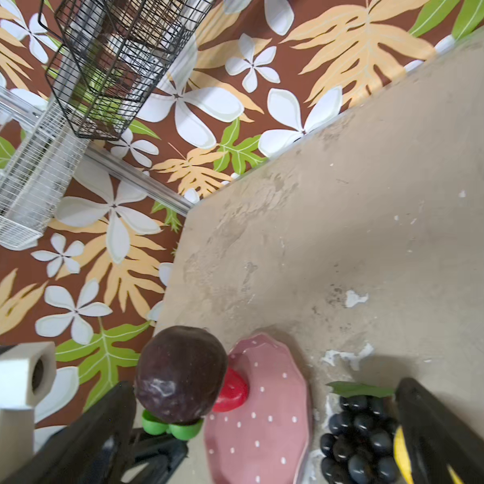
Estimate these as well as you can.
The distance from the gripper fingertips to the dark bumpy avocado is what? 9 centimetres.
Find the distance between the pink dotted fruit bowl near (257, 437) and the camera. 36 centimetres.
The pink dotted fruit bowl: how far above or below the gripper axis, as the wrist camera sees it? 29 centimetres down.
